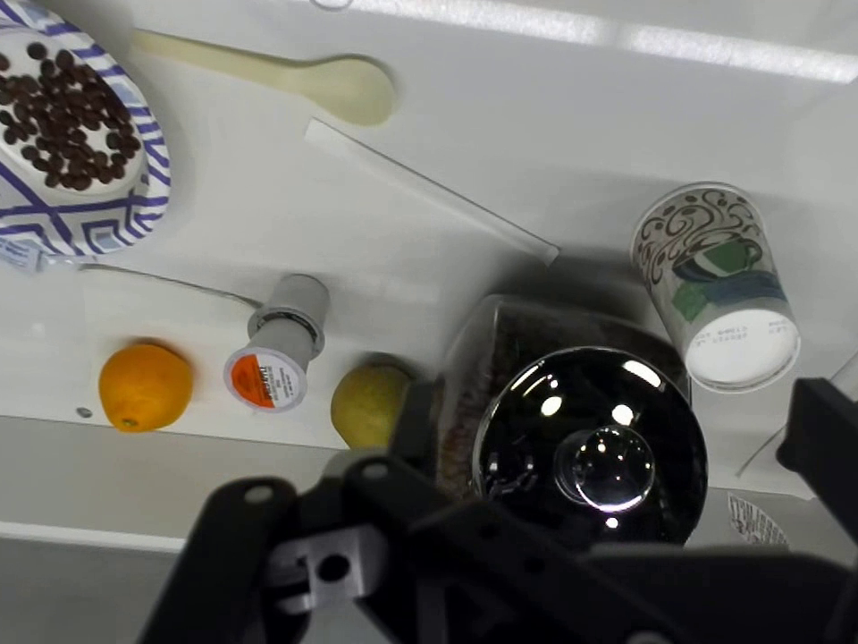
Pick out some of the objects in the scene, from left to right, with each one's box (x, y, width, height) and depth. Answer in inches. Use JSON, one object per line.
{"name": "orange fruit", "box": [98, 343, 95, 89], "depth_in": 18.3}
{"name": "paper coffee cup", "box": [630, 182, 170, 211], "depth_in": 14.6}

